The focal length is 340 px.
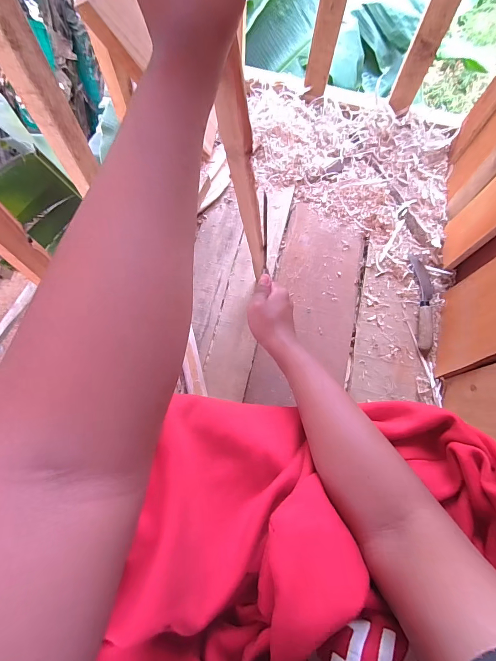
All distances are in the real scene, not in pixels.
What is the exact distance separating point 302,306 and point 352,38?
138.8 centimetres

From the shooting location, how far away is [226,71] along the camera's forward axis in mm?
254

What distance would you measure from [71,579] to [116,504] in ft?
0.102

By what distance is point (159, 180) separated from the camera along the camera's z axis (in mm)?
181

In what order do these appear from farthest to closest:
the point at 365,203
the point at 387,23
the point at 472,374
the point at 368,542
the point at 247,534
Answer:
the point at 387,23, the point at 365,203, the point at 472,374, the point at 247,534, the point at 368,542

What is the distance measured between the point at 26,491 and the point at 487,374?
573 mm

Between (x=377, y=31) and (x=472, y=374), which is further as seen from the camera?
(x=377, y=31)

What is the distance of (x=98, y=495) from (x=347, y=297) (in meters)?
0.608

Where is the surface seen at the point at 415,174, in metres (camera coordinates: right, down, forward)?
(0.380, -0.353, 0.761)

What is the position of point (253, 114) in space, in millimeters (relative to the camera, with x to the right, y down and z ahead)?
(14, -512, 798)

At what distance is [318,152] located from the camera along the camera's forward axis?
0.774m

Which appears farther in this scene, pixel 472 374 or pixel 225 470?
pixel 472 374

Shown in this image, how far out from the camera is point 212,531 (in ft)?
1.148

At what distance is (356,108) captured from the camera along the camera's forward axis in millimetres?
794

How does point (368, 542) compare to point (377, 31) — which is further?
point (377, 31)

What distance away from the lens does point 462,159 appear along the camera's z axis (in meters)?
0.735

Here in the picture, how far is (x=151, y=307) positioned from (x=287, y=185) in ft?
2.227

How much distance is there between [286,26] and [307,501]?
1786 millimetres

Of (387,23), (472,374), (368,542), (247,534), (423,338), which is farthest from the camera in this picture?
(387,23)

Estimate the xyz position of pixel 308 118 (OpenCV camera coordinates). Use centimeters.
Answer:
(14.3, -49.8, 79.0)

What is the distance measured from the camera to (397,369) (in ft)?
2.065

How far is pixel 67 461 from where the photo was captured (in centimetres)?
15.2

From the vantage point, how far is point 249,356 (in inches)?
24.74
